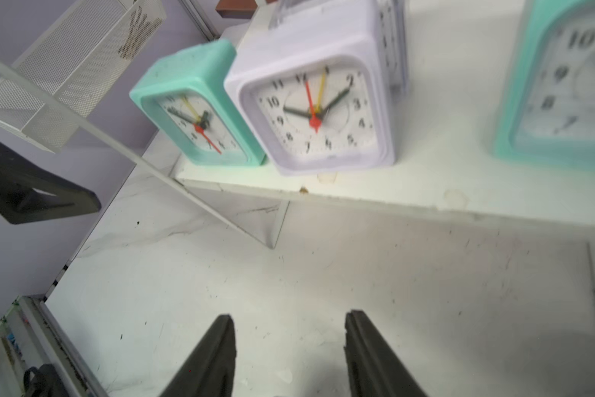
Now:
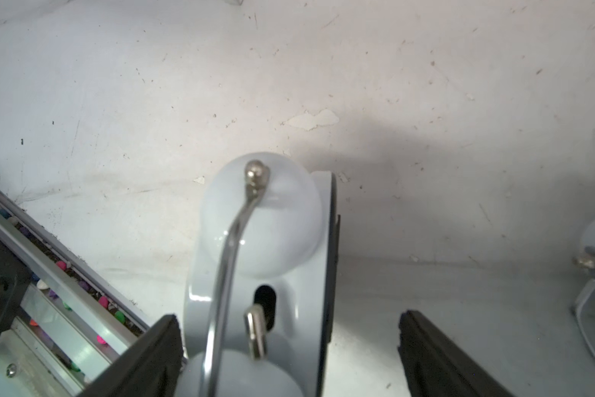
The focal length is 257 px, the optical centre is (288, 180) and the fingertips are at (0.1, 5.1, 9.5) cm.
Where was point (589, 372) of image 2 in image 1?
out of view
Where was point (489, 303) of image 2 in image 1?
out of view
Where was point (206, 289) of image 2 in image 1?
out of view
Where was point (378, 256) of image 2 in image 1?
out of view
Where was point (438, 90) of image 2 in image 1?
[399, 321]
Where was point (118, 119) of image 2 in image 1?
[191, 324]
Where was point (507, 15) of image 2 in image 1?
[433, 272]
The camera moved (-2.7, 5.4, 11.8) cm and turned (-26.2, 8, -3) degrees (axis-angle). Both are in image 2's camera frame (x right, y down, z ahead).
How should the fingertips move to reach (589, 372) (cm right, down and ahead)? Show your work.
Match in image 1: out of view, so can't triangulate
Depth ~ 11.8 cm
Right of the camera ~ 13.9 cm
Down from the camera ~ 8.2 cm
Offset = (right, down, depth) - fingertips = (13.9, 8.2, 11.8) - (0.1, 5.1, 9.5) = (13.8, 3.1, 2.3) cm
Between the fingers? no
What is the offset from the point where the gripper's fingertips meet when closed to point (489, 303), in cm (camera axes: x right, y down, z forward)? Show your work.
Match in image 1: out of view, so can't triangulate
Depth ~ 13.1 cm
Right of the camera ~ 10.3 cm
Down from the camera ~ 5.8 cm
Offset = (right, down, depth) - fingertips = (10.3, 5.8, 13.1) - (0.1, 5.1, 9.5) = (10.2, 0.7, 3.6) cm
Between the fingers? no
